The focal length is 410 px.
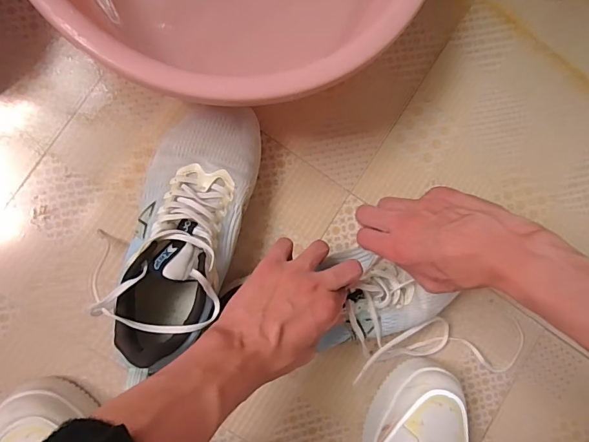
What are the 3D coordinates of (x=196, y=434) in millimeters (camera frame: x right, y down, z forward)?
(-58, 126, 241)

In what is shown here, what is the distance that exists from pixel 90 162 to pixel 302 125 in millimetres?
235

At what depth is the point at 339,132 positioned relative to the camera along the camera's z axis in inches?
18.79

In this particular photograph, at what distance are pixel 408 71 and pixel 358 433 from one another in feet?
1.40

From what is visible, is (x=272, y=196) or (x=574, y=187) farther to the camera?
(x=574, y=187)

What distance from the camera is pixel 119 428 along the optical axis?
20.4 cm

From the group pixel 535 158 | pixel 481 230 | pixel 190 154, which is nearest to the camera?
pixel 481 230

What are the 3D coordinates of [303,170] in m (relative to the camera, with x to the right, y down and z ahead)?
(0.010, -0.058, 0.471)

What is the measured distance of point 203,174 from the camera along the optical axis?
402 millimetres

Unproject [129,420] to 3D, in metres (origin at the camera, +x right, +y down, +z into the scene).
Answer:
(-0.089, 0.107, 0.220)

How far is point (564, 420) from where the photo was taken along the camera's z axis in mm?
506

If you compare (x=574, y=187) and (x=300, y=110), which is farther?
(x=574, y=187)

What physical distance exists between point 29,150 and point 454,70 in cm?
48.8

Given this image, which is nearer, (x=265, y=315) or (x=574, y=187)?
(x=265, y=315)

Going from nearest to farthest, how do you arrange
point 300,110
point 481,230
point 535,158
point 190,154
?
1. point 481,230
2. point 190,154
3. point 300,110
4. point 535,158

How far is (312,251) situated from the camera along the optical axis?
0.36 m

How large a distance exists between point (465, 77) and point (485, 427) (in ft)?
1.39

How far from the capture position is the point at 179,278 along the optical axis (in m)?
0.35

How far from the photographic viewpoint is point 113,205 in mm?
442

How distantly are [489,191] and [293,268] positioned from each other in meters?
0.29

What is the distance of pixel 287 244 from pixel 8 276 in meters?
0.30

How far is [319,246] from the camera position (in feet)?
1.21

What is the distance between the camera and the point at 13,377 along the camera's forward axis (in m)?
0.42
